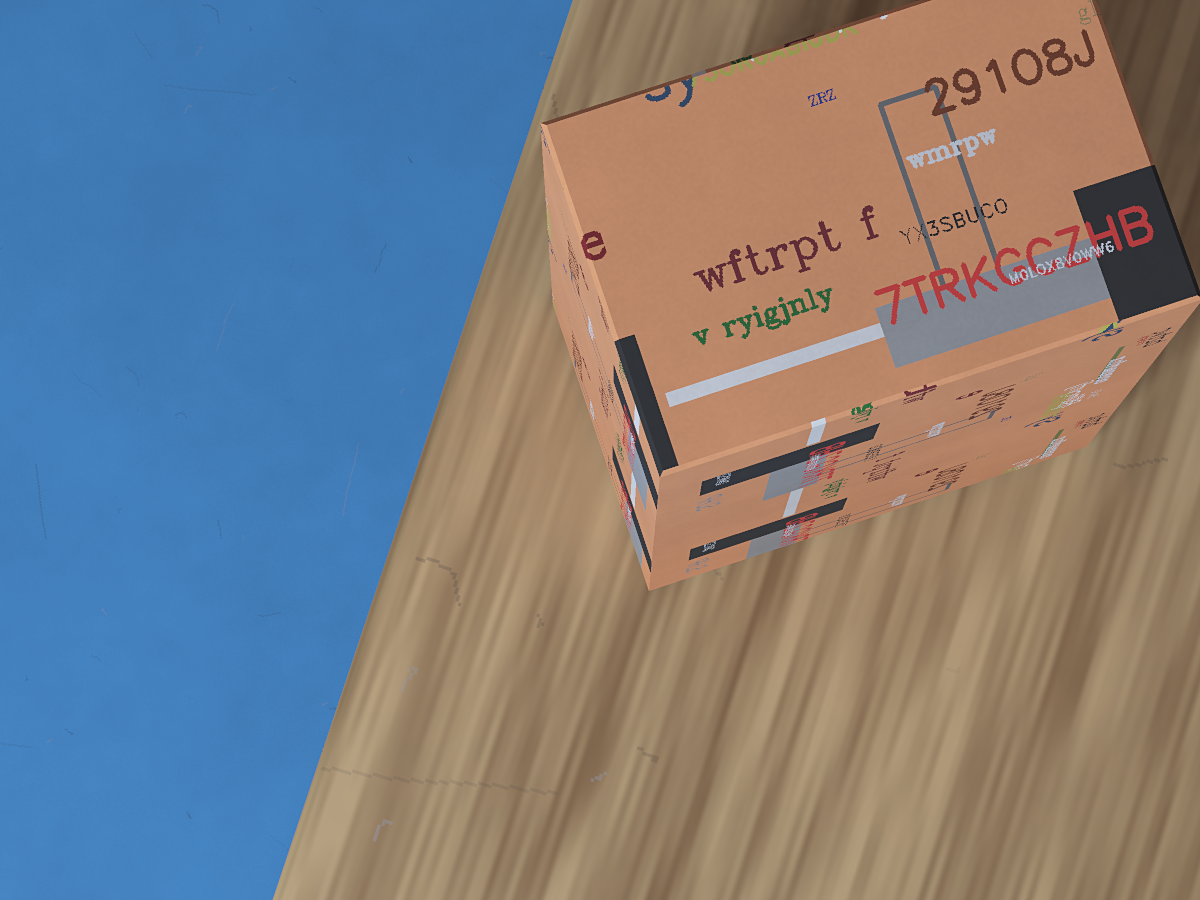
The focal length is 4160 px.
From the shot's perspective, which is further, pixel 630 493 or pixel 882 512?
pixel 882 512

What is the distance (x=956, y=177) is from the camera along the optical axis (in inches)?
26.59

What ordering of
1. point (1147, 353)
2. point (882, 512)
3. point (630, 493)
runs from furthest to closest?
point (882, 512)
point (630, 493)
point (1147, 353)

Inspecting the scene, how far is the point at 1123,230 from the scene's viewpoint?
2.212 feet

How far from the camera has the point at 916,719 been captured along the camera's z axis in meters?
0.829

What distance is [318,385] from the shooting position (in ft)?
5.376

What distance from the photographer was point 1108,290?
2.207 feet

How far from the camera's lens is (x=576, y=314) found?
762 millimetres

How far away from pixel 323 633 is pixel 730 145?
0.965 m

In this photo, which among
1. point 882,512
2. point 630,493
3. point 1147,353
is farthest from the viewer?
point 882,512

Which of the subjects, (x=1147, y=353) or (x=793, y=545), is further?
(x=793, y=545)

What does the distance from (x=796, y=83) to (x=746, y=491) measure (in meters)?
0.082

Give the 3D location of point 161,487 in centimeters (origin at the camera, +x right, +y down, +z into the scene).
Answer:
(-17.2, 1.5, 163.3)

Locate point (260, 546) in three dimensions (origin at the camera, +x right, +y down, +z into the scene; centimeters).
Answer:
(-13.3, 3.8, 162.9)

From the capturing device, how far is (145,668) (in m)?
1.623

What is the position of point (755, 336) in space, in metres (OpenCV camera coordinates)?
(0.025, -0.018, 0.672)

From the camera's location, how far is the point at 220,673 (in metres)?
1.622

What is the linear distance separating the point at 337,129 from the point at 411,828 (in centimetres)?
85.4

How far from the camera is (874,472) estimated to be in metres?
0.760

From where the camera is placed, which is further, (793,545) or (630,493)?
(793,545)

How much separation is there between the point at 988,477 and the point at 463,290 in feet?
2.707

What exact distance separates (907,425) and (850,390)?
40mm

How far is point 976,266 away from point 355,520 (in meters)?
0.972
